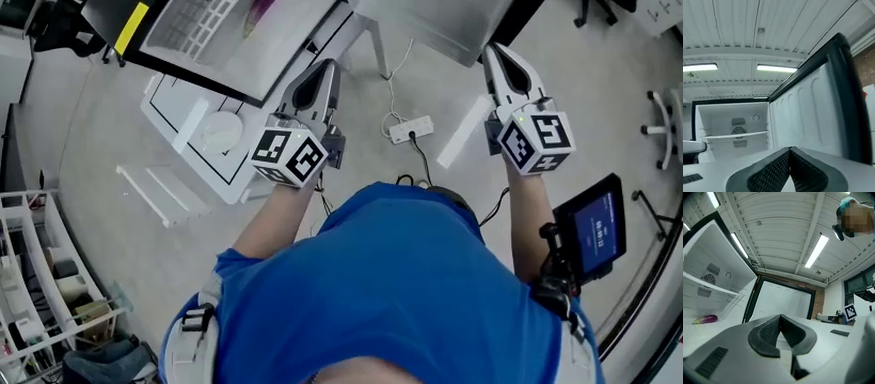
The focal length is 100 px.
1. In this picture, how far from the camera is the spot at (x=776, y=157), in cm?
around 8.6 centimeters
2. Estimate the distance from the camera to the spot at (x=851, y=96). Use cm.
around 12.3 centimeters
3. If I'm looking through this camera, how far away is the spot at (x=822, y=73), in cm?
around 18.5 centimeters
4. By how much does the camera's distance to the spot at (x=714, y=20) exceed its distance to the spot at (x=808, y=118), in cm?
around 120.1 centimeters
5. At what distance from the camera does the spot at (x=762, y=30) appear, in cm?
around 185.2 centimeters
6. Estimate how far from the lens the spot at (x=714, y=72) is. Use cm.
around 298.7 centimeters
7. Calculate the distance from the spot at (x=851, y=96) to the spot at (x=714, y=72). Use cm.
around 371.8 centimeters
